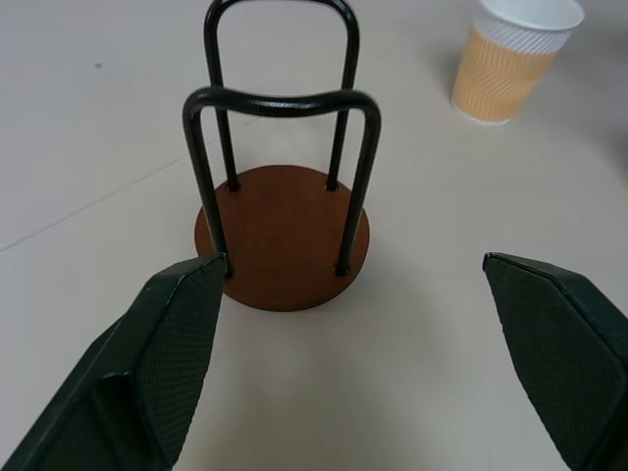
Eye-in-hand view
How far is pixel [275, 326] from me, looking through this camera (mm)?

201

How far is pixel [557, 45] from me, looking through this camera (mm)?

263

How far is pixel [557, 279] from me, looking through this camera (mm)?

76

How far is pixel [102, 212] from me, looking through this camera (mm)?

245

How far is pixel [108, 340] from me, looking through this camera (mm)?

63

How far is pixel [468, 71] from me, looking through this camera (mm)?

297

